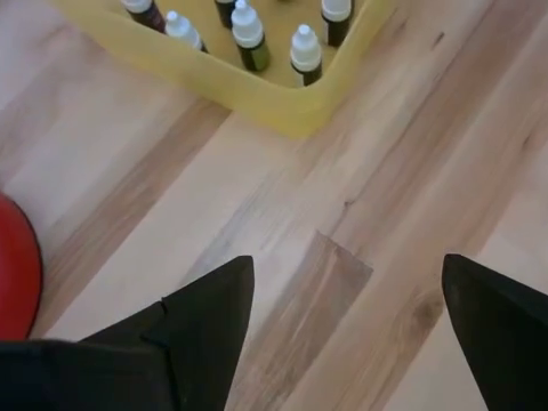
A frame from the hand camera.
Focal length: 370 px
Input: I need the distance from the fingertips to the yellow plastic bin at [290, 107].
(A) 6.5 cm
(B) 12.0 cm
Output: B
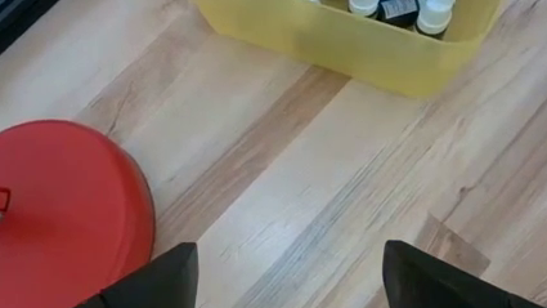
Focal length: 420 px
Input: I need the distance from the fingertips to the yellow plastic bin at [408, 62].
(A) 9.7 cm
(B) 16.1 cm
Output: B
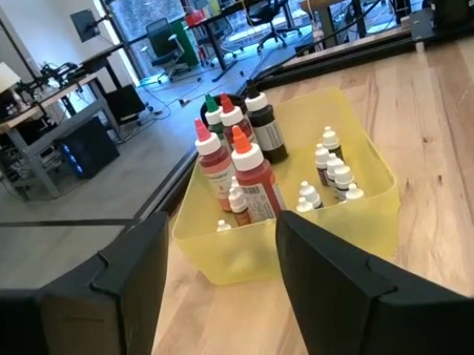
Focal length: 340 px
Input: I need the distance from the fingertips to the yellow plastic bin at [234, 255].
(A) 19.1 cm
(B) 11.9 cm
(C) 30.9 cm
(D) 49.8 cm
Output: A
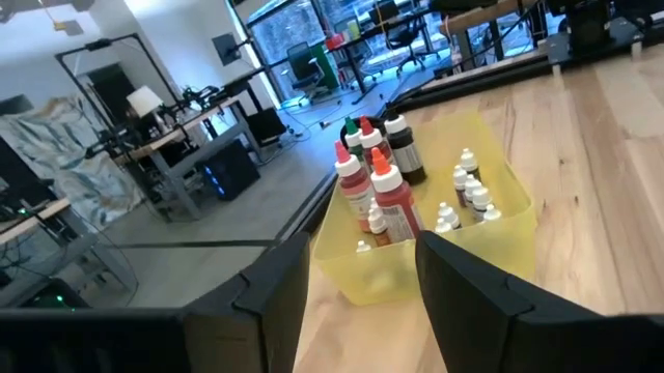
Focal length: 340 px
Input: I need the distance from the fingertips to the yellow plastic bin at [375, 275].
(A) 19.1 cm
(B) 180.8 cm
(C) 85.4 cm
(D) 40.4 cm
Output: A
